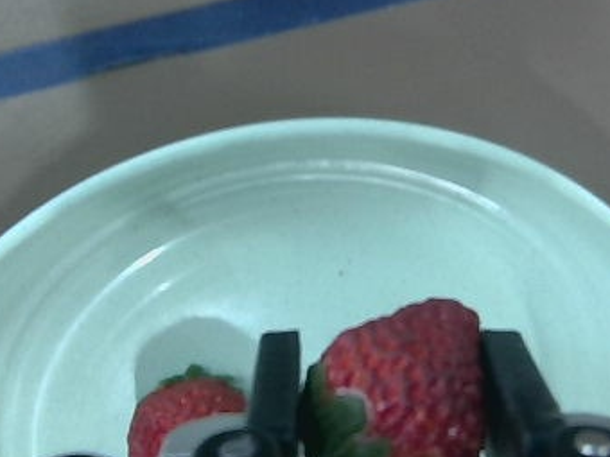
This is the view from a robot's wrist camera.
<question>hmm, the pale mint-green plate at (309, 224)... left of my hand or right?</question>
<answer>Left</answer>
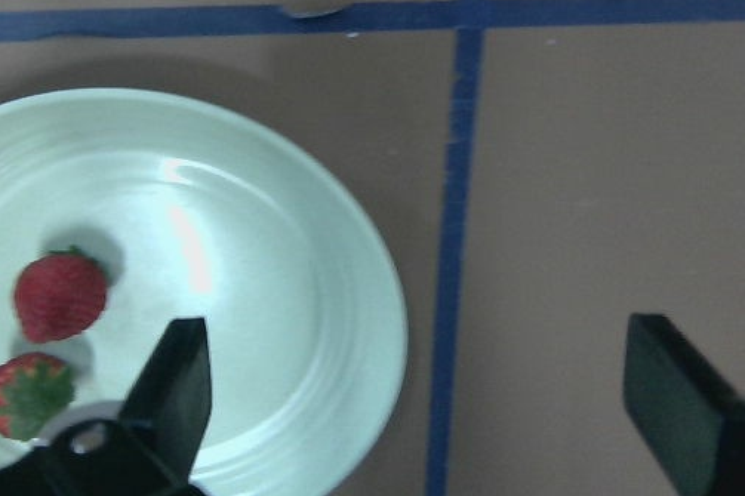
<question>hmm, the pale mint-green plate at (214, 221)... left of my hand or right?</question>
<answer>Left</answer>
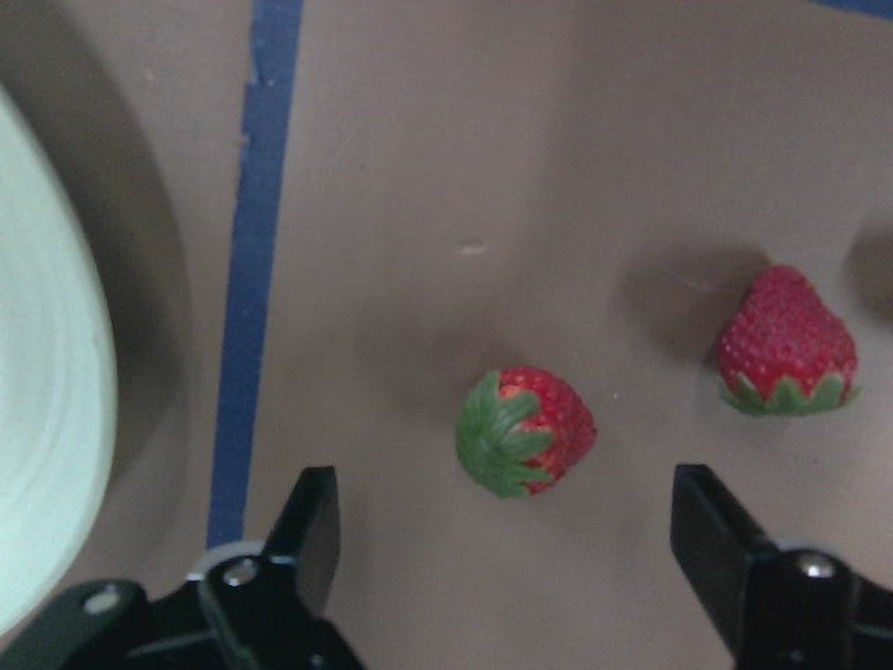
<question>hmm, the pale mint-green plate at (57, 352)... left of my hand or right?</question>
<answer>Left</answer>
